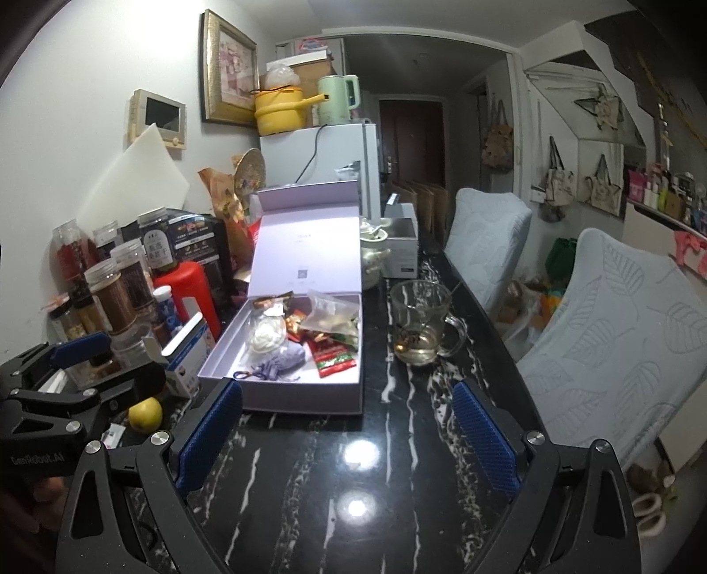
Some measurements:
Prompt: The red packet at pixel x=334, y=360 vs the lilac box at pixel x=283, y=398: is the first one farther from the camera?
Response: Yes.

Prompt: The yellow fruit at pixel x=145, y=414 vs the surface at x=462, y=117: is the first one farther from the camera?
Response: No.

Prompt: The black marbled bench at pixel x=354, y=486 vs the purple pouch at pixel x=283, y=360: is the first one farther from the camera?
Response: No.

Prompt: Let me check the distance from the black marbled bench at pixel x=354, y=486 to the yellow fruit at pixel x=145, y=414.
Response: 28.8 centimetres.

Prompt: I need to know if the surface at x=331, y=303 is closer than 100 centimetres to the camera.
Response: Yes.

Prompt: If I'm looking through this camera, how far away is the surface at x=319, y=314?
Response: 41.2 centimetres.

